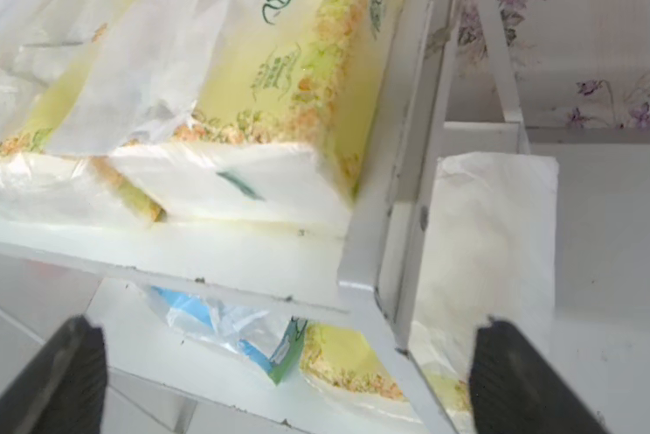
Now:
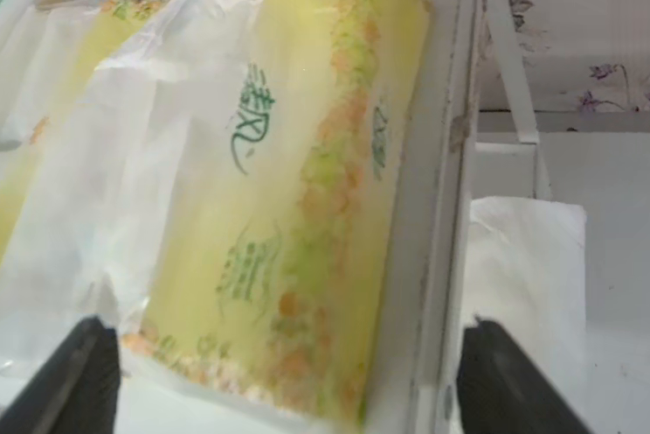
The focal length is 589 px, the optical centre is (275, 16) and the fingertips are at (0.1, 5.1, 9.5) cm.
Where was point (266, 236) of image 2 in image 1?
[289, 51]
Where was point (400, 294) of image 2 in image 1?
[388, 116]
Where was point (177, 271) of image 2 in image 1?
[220, 83]
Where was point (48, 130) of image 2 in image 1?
[108, 29]
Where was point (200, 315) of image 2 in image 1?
[238, 101]
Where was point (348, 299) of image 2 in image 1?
[348, 97]
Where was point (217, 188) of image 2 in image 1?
[250, 35]
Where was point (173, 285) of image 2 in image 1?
[217, 90]
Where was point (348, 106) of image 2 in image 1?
out of view
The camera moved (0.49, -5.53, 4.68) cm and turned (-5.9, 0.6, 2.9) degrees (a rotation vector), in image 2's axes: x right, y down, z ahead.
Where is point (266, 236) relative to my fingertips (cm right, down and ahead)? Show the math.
Match in image 1: (289, 51)
Lens distortion: small
With the camera's turn undone = (289, 51) rotated by (5.9, -0.6, -2.9) degrees = (283, -10)
Parallax in y = -10 − 236 = -246 px
Pixels from centre = -10 − 16 = -26 px
Depth = (focal length × move down − pixels from centre × move ahead) ÷ parallax = (589 × (-5.53) − (-26) × 4.68) ÷ (-246) = (-3257.17 − (-121.68)) ÷ (-246) = -3135.49 ÷ (-246) = 12.7 cm
Right of the camera ≈ -0.2 cm
Down from the camera ≈ 4.5 cm
From the fingertips = (right, down, depth) − fingertips = (-0.2, 4.5, 12.7) − (0.1, 5.1, 9.5) = (-0.3, -0.6, 3.2) cm
Between the fingers? no
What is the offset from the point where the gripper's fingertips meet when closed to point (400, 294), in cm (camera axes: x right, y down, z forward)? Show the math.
Match in image 1: (388, 116)
Lens distortion: small
With the camera's turn undone = (388, 116) rotated by (5.9, -0.6, -2.9) degrees = (384, 49)
Parallax in y = 49 − 294 = -245 px
Pixels from centre = 49 − 16 = 33 px
Depth = (focal length × move down − pixels from centre × move ahead) ÷ parallax = (589 × (-5.53) − 33 × 4.68) ÷ (-245) = (-3257.17 − 154.44) ÷ (-245) = -3411.61 ÷ (-245) = 13.9 cm
Right of the camera ≈ 2.9 cm
Down from the camera ≈ 6.1 cm
From the fingertips = (right, down, depth) − fingertips = (2.9, 6.1, 13.9) − (0.1, 5.1, 9.5) = (2.8, 1.0, 4.4) cm
Between the fingers? no
